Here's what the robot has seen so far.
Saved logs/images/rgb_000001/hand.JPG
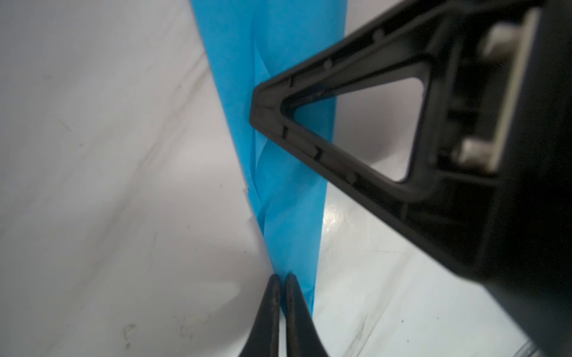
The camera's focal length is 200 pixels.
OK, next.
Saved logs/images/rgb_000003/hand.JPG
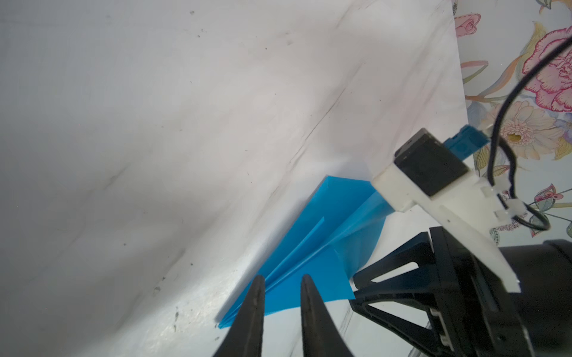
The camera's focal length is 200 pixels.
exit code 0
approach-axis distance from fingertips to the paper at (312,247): 0.063m
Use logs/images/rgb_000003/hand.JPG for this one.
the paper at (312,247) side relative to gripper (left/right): right
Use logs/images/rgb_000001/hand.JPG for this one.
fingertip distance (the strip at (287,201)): 0.039m
